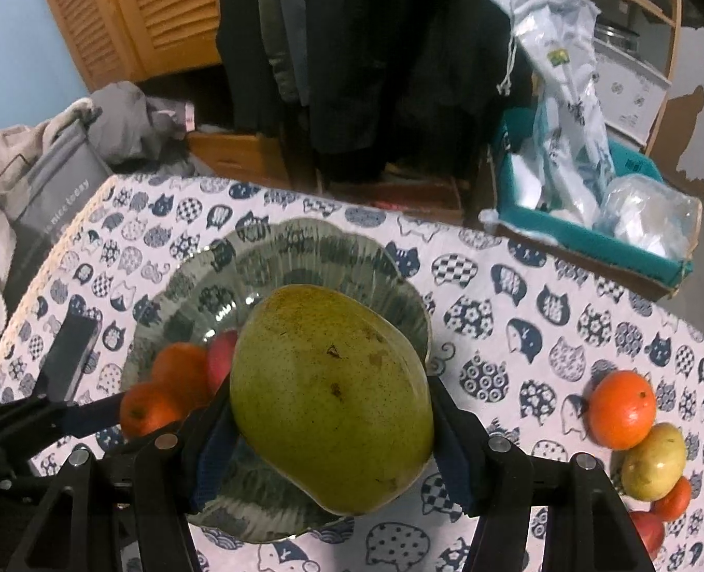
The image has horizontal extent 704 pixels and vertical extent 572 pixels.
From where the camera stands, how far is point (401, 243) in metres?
0.290

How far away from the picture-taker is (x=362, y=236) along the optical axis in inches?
11.50

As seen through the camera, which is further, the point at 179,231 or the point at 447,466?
the point at 179,231

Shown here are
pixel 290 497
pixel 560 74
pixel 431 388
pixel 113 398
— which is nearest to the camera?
pixel 431 388

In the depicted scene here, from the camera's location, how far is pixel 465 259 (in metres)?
0.268

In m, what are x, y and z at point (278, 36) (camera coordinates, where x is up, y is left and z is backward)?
(0.375, 0.102, -0.361)

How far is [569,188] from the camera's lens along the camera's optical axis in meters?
0.357

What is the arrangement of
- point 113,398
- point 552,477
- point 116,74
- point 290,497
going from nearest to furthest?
point 552,477
point 113,398
point 290,497
point 116,74

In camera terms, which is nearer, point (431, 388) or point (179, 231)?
point (431, 388)

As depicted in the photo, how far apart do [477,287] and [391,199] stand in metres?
0.472

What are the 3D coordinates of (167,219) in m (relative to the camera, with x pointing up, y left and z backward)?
(0.087, 0.231, -0.350)

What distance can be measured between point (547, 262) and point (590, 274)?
2.00 inches

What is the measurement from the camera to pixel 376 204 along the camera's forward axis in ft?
2.277

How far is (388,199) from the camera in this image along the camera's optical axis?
681 mm

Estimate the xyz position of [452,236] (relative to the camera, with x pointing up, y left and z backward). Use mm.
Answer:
(46, -93, -284)

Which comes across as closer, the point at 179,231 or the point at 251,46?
the point at 179,231

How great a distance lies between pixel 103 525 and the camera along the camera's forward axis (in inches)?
1.72

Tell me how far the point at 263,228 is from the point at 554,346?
0.970 ft

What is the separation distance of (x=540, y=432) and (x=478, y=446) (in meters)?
0.179

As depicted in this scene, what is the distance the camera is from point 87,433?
0.122 meters

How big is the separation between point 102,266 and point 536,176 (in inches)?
24.81

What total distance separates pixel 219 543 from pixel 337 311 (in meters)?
0.220

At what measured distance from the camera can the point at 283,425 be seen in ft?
0.260
